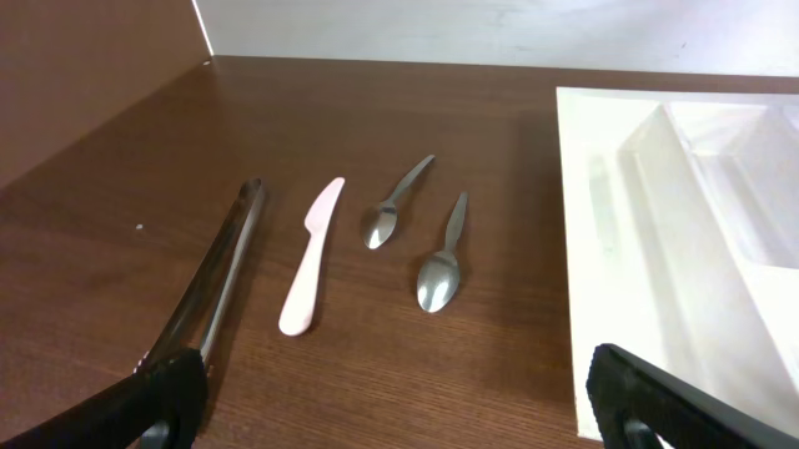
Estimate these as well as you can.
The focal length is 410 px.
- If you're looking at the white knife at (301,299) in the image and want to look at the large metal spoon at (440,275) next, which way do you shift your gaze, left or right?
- right
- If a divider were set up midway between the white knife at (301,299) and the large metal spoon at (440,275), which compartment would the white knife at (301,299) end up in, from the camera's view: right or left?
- left
